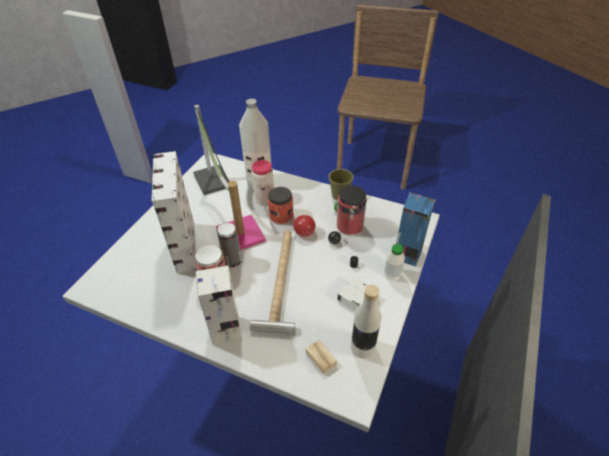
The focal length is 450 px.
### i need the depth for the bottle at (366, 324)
Somewhere near 0.97 m.

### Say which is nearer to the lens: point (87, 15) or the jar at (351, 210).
The jar at (351, 210).

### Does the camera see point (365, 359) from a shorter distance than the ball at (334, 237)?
yes

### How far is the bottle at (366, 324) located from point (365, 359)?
That's roughly 0.14 m.

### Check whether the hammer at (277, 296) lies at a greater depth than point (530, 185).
no

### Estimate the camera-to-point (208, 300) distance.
Close to 0.97 m.

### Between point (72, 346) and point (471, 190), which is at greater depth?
Point (471, 190) is further away.

